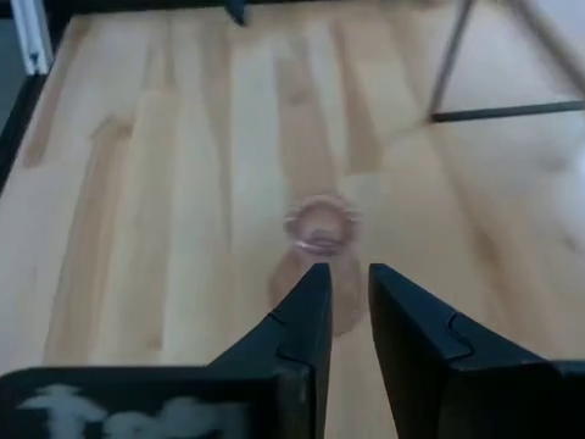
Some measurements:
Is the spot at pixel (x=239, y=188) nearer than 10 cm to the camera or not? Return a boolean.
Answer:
False
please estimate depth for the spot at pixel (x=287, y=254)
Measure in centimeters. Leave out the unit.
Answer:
29.6
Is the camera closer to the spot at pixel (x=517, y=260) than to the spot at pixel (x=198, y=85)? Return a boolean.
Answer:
True
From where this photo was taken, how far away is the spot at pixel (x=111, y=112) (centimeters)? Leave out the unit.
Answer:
38.7
